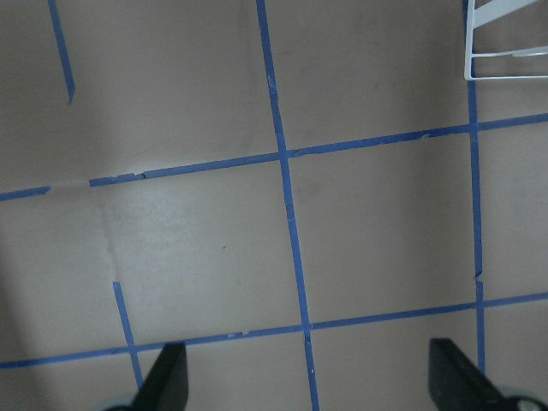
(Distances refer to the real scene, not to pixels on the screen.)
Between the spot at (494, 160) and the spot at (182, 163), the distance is 39.0 cm.
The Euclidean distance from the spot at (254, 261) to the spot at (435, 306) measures 25.2 cm.
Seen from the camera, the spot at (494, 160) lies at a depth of 49.7 cm.
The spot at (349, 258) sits 52.6 cm from the camera.
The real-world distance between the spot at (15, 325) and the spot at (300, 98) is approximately 49.6 cm.
